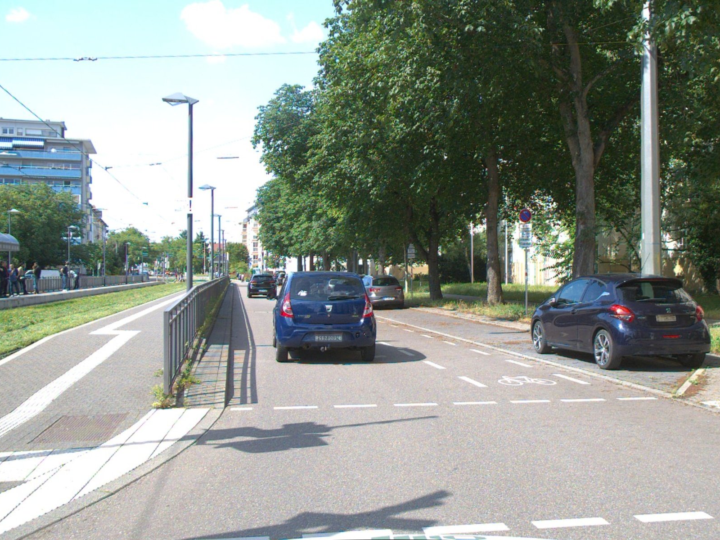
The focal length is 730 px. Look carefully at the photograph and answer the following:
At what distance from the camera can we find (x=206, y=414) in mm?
7595

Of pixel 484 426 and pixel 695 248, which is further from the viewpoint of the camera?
pixel 695 248

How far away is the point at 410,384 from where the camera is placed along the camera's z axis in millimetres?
9743

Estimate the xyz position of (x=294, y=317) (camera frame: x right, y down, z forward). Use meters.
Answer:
(-1.05, 0.72, 11.64)

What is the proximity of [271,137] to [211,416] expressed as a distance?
25.7 metres

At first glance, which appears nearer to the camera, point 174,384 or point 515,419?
point 515,419

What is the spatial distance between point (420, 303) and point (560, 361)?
21662 millimetres

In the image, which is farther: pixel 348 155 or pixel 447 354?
pixel 348 155

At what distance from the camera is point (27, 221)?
267ft

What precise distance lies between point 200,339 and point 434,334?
679 cm

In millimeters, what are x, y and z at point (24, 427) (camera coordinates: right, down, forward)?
(-3174, 1424, 7038)

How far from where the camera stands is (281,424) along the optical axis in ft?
23.7

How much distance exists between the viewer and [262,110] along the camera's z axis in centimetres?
3184

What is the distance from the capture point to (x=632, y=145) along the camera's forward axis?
23.2 meters

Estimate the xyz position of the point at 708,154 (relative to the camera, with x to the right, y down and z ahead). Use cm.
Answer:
(1025, -324, 2096)

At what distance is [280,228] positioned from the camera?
78006 mm

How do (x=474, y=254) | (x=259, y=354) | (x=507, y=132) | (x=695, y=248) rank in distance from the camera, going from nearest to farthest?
1. (x=259, y=354)
2. (x=507, y=132)
3. (x=695, y=248)
4. (x=474, y=254)

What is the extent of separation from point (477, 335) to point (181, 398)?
1071 centimetres

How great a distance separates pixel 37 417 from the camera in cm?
762

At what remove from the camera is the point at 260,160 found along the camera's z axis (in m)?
33.3

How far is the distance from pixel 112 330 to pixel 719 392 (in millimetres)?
11496

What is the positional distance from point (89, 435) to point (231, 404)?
1818mm

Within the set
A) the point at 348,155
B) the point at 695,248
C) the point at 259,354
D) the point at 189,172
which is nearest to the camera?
the point at 259,354
